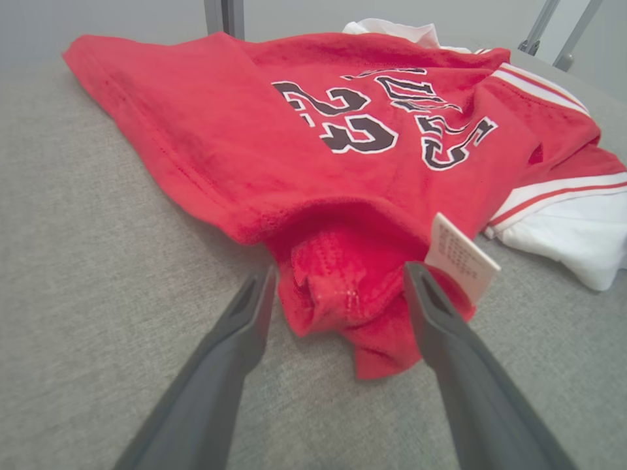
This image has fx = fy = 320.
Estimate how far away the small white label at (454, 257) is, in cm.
10.2
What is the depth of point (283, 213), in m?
0.11
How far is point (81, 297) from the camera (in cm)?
11.7
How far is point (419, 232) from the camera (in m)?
0.12
